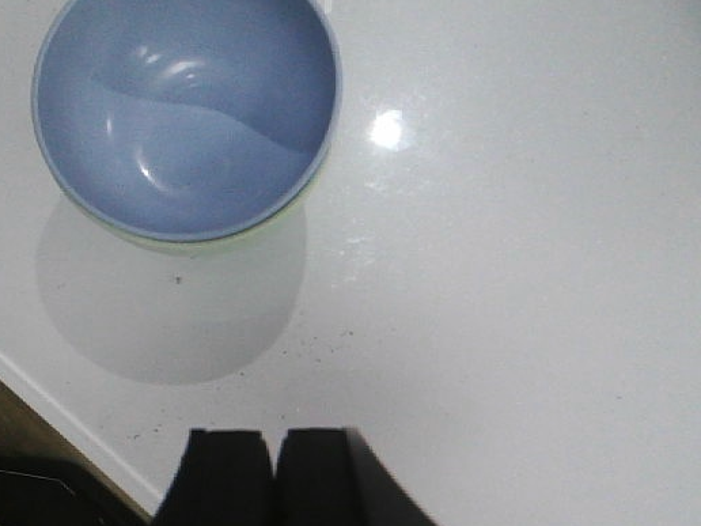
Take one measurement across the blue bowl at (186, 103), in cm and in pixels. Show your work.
Physical size ≈ 13.2 cm
Edges: (33, 115), (334, 115)
Size in the image = 334 − 33 = 301 px
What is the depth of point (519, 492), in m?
0.306
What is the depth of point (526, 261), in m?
0.340
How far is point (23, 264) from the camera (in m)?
0.346
